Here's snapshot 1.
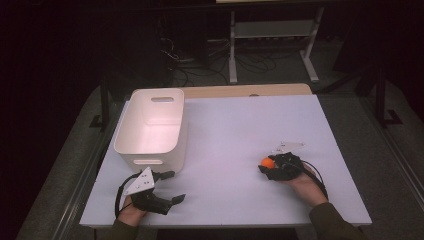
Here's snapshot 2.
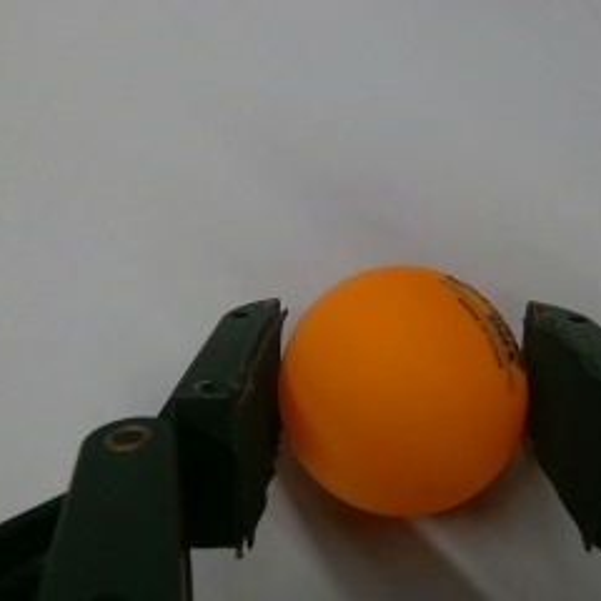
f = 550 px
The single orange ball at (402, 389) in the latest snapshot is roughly 35mm across.
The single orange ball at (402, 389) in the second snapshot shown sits 70mm from the camera.
